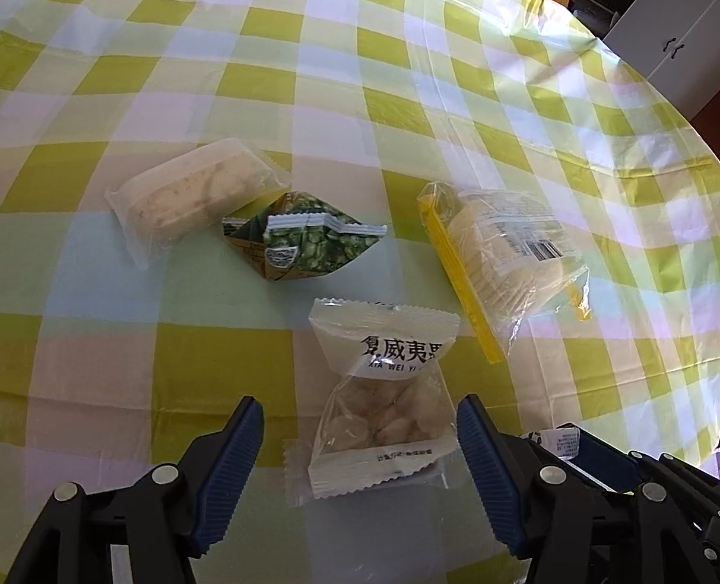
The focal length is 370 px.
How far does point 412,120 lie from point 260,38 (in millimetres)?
159

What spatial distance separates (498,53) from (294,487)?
1.668 feet

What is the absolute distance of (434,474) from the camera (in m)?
0.140

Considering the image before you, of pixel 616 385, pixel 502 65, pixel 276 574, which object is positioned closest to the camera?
pixel 276 574

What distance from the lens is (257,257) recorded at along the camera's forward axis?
15.2 cm

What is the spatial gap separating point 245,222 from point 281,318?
0.047 meters

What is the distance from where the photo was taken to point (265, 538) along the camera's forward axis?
0.107m

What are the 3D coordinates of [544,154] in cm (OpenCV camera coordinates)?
(19.4, -14.9, 33.4)

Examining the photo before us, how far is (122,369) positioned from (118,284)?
3.8cm

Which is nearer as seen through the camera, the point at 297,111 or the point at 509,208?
the point at 509,208

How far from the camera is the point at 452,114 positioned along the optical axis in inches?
12.00

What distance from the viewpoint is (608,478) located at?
0.134 meters

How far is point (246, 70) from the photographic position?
236 mm

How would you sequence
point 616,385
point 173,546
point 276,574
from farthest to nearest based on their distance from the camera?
1. point 616,385
2. point 276,574
3. point 173,546

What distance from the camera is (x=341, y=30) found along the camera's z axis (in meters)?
0.302

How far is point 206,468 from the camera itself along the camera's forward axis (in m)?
0.073

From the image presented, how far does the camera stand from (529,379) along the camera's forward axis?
0.184 metres

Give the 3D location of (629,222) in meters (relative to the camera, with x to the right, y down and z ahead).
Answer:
(0.319, -0.088, 0.343)

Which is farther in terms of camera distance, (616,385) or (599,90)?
(599,90)

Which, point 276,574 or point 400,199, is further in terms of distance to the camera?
point 400,199

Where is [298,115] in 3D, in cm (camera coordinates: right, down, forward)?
(-4.1, -12.1, 22.7)

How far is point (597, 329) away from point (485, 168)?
6.13 inches

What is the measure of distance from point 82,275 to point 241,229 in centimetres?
7.6
